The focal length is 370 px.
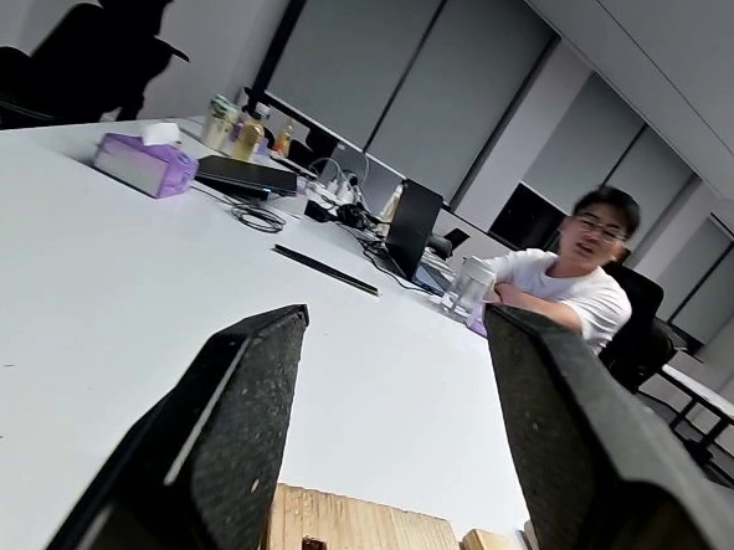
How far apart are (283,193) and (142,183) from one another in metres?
0.334

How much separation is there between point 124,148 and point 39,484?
519 mm

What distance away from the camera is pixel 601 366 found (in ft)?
0.208

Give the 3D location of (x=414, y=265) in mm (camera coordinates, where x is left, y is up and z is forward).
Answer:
(-126, 26, 989)

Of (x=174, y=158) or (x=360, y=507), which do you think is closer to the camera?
(x=360, y=507)

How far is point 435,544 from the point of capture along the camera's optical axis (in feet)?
0.796

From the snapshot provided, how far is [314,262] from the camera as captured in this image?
2.401ft

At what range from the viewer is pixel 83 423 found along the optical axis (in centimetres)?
22.7

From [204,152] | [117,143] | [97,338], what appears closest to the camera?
[97,338]

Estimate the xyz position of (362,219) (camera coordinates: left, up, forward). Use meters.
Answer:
(0.015, 0.187, 1.273)

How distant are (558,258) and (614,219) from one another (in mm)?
186

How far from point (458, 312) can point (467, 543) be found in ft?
2.106

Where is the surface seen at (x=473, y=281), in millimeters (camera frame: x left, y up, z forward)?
(-250, -15, 866)

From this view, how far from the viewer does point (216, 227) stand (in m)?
0.634

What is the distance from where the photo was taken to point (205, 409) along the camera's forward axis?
0.058 meters

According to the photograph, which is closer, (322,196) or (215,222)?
(215,222)

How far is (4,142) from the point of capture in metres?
0.515

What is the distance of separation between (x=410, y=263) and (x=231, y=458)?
3.168ft

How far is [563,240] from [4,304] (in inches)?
48.08

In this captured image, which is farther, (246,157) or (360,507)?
(246,157)

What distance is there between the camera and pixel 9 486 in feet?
0.588

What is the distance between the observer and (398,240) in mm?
1128

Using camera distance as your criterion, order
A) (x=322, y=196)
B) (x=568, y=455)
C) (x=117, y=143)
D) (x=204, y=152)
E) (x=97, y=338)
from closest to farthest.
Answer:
(x=568, y=455) → (x=97, y=338) → (x=117, y=143) → (x=204, y=152) → (x=322, y=196)
